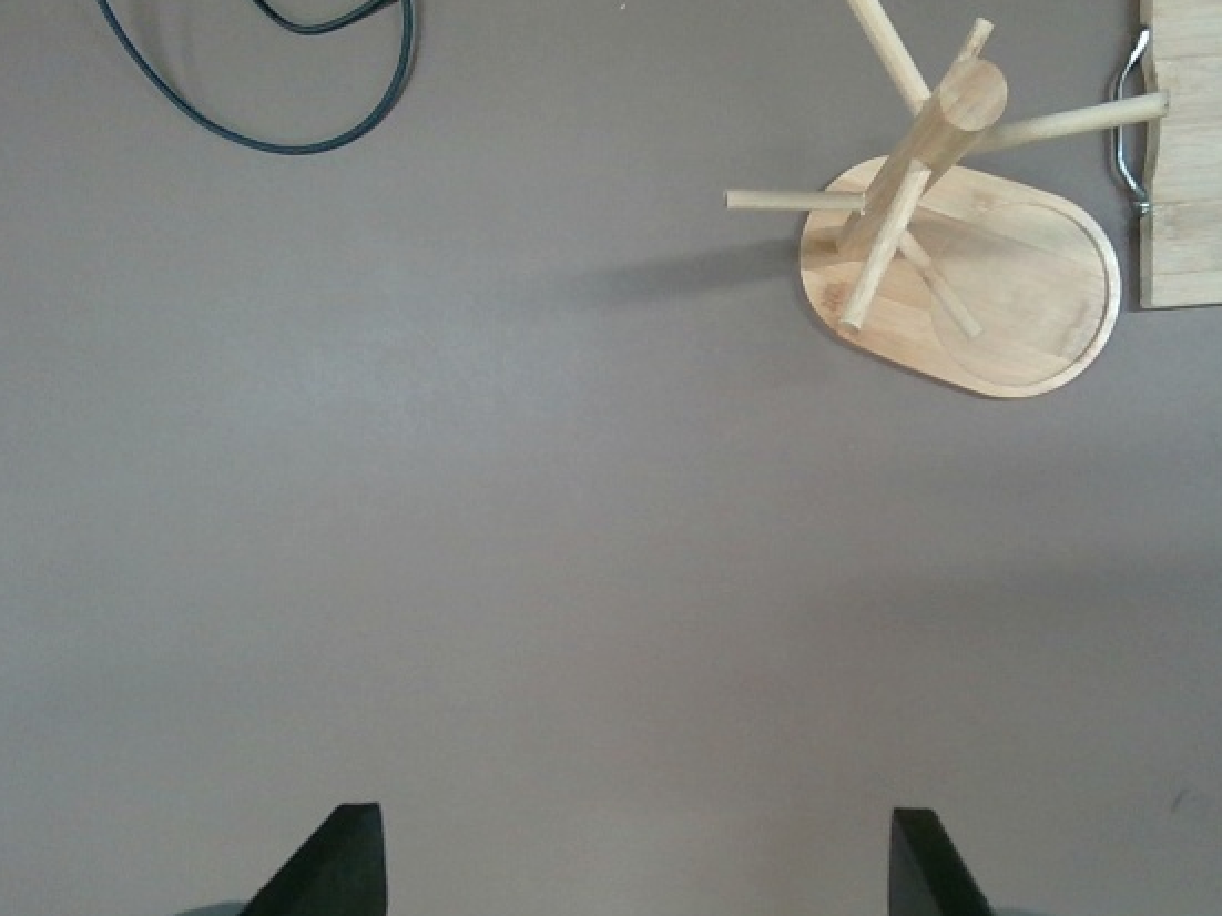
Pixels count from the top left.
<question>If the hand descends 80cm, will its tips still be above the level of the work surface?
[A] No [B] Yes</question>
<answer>A</answer>
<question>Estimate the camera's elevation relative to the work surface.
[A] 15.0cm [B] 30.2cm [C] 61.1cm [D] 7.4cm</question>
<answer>C</answer>
